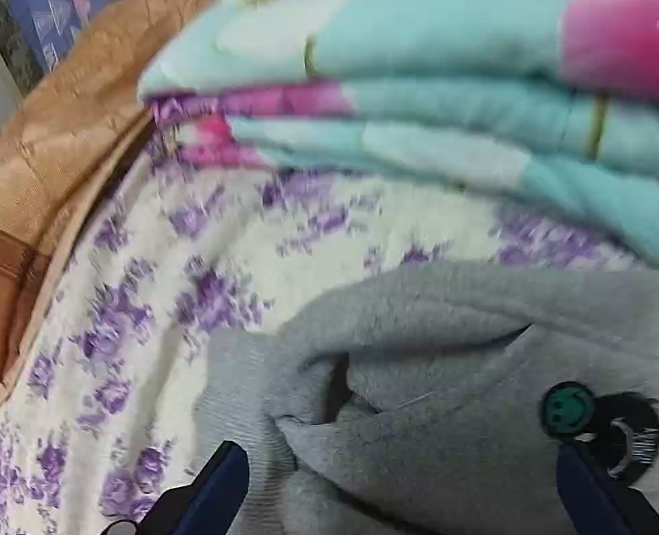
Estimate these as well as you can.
Which is the more faraway one, the spot at (471, 353) or the spot at (246, 204)?
spot at (246, 204)
How far back from the lens is the spot at (89, 107) in m? Number only.
0.325
How far from the camera would you say the spot at (176, 251) is in m? Number only.
0.243
How much distance separates the camera from the spot at (296, 7) in m? Number only.
0.220
closest to cam between the spot at (563, 245) and the spot at (513, 403)?
spot at (513, 403)
